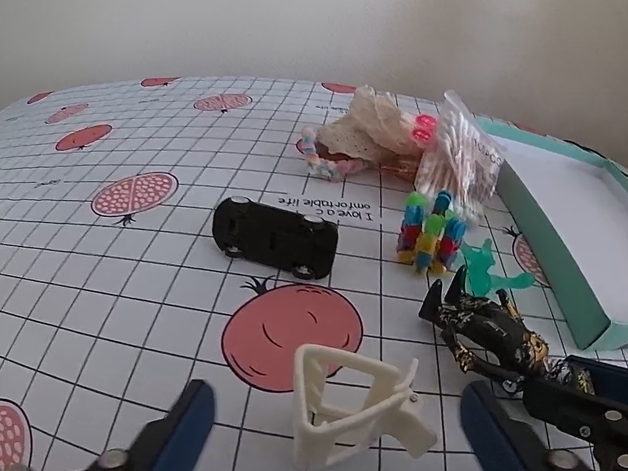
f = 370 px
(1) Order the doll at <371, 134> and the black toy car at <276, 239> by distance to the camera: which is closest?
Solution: The black toy car, it seems.
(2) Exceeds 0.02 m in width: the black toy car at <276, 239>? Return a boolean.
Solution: True
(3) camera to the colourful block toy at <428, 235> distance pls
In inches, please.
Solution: It's 7.9 in away.
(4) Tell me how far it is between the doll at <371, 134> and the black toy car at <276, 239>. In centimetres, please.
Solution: Best guess: 13.1 cm.
